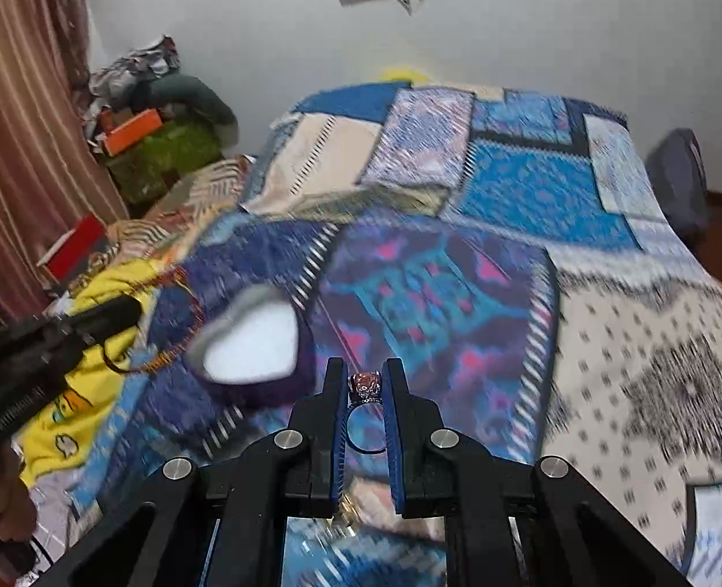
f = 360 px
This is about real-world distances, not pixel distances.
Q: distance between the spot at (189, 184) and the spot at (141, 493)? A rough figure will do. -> Just about 1234 millimeters.
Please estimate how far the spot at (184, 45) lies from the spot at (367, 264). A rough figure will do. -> Close to 1786 millimeters.
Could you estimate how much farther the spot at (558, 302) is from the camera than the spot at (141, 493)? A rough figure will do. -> About 184 millimeters.
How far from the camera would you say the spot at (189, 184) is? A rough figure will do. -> The camera is 1084 millimeters from the spot at (189, 184).
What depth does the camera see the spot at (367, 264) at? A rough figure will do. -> 307 millimeters, roughly.
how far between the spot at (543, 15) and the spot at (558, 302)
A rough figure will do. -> About 1280 millimeters apart.
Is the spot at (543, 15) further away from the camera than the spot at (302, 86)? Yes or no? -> No
